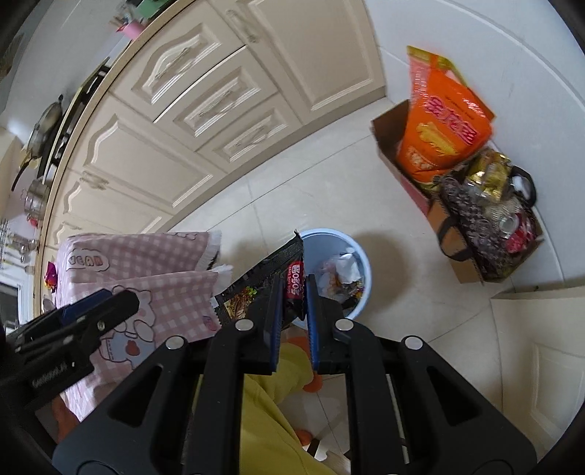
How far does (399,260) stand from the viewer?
68.4 centimetres

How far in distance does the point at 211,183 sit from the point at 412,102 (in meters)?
0.893

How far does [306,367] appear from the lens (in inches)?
21.86

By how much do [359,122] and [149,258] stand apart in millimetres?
913

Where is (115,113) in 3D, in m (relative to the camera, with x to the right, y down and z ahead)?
(-0.593, -0.370, 0.502)

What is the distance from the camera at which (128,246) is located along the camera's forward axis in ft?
1.092

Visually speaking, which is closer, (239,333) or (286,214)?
(239,333)

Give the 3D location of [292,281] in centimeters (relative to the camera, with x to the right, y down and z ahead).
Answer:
(-0.1, 3.0, 11.8)

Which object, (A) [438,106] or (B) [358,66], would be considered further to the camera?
(B) [358,66]

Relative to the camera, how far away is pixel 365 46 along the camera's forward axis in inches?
23.38

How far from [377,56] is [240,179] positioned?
0.833 m

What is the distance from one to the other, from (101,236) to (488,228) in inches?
30.00

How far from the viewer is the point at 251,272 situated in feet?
0.504

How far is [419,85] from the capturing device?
44.3cm

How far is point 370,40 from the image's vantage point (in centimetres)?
56.9

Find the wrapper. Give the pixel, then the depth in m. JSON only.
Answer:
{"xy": [296, 281], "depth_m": 0.117}

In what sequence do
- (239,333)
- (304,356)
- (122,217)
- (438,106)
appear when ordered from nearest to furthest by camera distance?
1. (239,333)
2. (438,106)
3. (304,356)
4. (122,217)

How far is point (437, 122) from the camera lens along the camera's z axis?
455 mm
